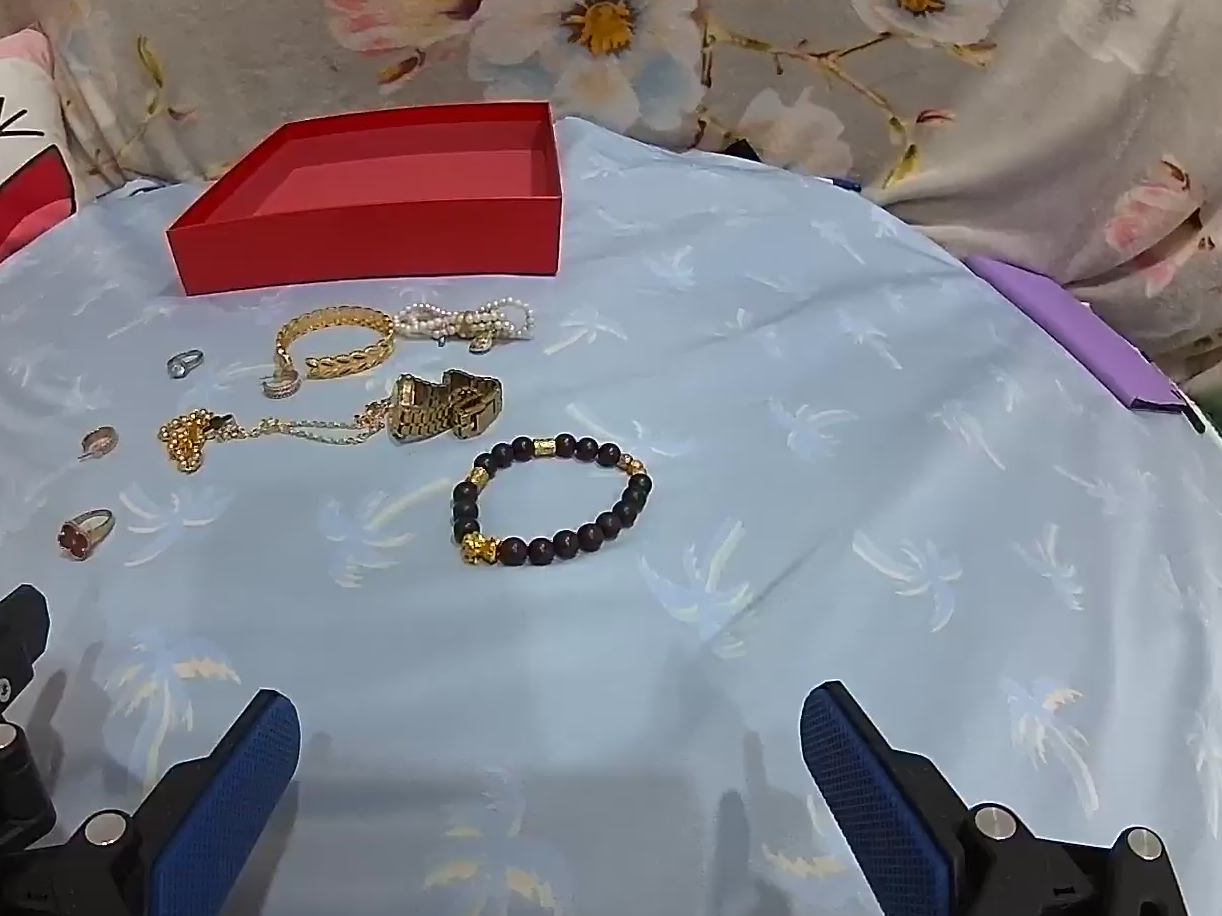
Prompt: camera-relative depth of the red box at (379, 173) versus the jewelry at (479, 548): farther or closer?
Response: farther

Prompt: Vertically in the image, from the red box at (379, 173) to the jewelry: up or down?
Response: down

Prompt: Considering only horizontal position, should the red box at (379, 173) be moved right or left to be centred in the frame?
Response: right

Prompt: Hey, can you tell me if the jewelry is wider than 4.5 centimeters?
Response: yes

